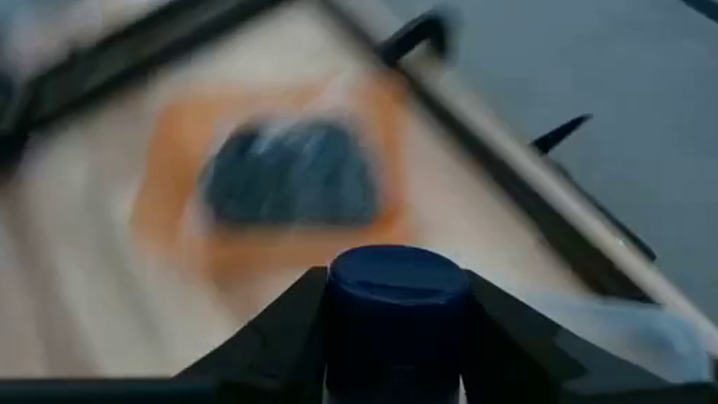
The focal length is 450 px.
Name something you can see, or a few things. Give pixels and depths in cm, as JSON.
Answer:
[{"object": "navy tube", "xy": [393, 334], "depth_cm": 8.2}]

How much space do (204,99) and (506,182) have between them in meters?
0.239

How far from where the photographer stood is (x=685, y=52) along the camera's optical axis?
3.939 ft

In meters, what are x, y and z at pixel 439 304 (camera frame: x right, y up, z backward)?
(0.015, -0.019, -0.084)

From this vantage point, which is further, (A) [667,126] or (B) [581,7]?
(B) [581,7]

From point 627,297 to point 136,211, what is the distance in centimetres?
36.8

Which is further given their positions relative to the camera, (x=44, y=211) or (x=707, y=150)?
(x=707, y=150)

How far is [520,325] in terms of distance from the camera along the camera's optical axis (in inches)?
3.01

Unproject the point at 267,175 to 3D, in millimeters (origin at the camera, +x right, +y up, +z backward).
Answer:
(-64, 19, -320)

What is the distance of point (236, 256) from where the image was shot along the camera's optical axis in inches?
13.65

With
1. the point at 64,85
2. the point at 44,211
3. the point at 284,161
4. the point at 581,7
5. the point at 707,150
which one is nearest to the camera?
the point at 284,161

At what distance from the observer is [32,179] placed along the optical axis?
15.52 inches

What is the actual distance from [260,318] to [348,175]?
0.796ft

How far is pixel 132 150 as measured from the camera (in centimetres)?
39.9

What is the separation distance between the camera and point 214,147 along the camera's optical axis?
13.73 inches

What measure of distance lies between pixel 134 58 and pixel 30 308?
0.241m

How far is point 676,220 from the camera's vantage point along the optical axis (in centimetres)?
102.1

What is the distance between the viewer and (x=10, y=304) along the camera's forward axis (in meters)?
0.344
